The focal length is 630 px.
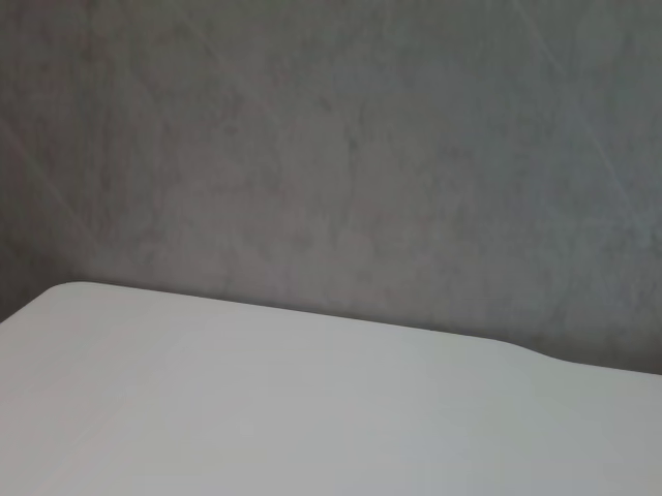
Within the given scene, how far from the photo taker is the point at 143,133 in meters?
0.53

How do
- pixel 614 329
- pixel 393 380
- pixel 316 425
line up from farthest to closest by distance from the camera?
pixel 614 329
pixel 393 380
pixel 316 425

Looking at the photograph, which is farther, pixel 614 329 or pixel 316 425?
pixel 614 329

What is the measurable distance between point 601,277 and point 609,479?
204 millimetres

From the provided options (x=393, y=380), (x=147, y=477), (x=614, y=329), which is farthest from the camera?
(x=614, y=329)

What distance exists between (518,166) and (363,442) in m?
0.26

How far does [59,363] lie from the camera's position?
1.450ft

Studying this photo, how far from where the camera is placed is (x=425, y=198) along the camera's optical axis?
530 millimetres

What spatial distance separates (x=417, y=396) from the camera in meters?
0.45

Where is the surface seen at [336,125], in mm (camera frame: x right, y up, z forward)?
(10, 103, 516)

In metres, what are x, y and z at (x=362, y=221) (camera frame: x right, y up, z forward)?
(0.033, 0.025, 0.539)

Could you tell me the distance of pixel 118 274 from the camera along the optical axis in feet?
1.89

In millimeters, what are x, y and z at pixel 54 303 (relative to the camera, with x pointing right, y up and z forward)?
(-225, -44, 531)

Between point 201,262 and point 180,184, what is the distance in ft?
0.24

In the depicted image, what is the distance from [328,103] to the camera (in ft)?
1.68

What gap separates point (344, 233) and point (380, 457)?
0.21m

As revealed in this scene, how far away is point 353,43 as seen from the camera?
19.56 inches

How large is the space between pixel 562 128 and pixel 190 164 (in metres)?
0.30

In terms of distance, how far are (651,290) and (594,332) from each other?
0.06m

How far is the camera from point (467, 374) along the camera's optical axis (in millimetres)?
491

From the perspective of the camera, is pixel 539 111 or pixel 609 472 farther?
pixel 539 111

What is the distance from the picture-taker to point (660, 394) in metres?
0.49

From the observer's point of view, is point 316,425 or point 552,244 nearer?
point 316,425
